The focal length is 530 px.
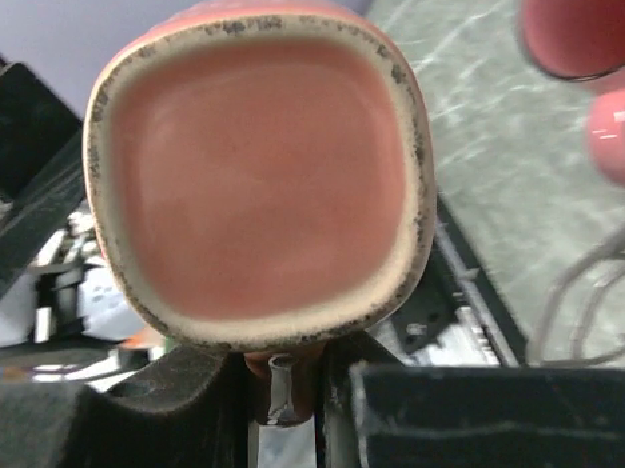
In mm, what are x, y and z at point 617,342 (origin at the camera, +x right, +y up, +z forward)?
(184, -65, 315)

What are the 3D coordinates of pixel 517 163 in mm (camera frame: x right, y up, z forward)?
(153, 53, 391)

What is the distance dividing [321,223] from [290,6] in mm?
33

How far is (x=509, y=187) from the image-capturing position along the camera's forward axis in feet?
1.30

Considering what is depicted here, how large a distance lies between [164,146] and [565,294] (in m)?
0.33

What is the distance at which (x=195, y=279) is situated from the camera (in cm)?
8.5

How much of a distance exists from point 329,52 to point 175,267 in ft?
0.13

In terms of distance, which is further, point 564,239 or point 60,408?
point 564,239

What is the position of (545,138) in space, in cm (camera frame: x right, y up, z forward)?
(16.6, 6.9, 37.1)

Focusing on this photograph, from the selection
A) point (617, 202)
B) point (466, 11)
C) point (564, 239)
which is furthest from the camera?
point (466, 11)

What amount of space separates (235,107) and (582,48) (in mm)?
221

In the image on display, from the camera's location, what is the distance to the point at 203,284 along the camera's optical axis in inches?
3.35

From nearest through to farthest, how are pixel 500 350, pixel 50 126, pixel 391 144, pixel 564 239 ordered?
pixel 391 144 < pixel 50 126 < pixel 564 239 < pixel 500 350

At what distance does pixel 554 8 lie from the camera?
9.78 inches

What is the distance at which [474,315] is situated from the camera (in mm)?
413

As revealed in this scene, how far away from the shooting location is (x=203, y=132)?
0.08 metres

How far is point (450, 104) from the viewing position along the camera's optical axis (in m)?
0.46

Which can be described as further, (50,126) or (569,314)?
(569,314)

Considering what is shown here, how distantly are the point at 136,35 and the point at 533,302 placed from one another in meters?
0.49

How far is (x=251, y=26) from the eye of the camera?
0.07 meters

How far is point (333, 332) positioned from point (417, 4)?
0.50 meters

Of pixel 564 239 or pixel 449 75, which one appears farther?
pixel 449 75

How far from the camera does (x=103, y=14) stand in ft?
1.81
